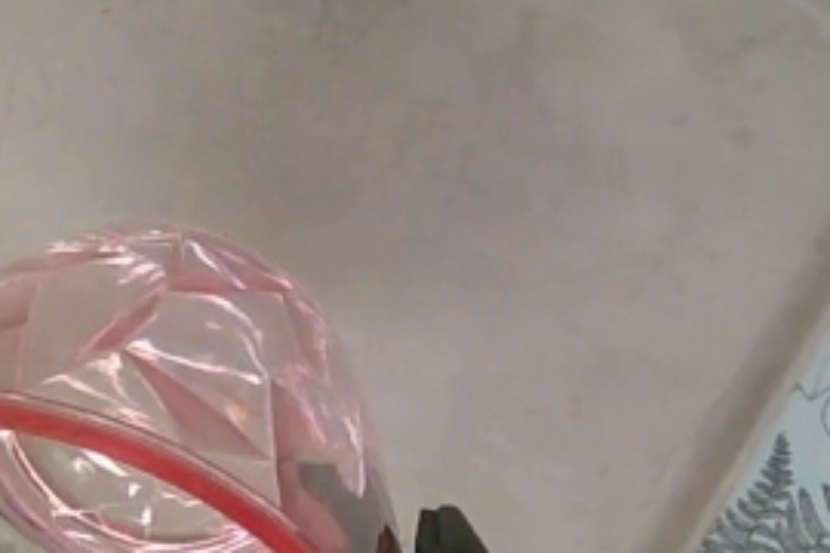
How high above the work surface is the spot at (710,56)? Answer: It's 0.0cm up.
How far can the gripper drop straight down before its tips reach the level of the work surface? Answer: The tips are 10.3cm up.
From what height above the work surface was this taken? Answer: It's 23.7cm up.
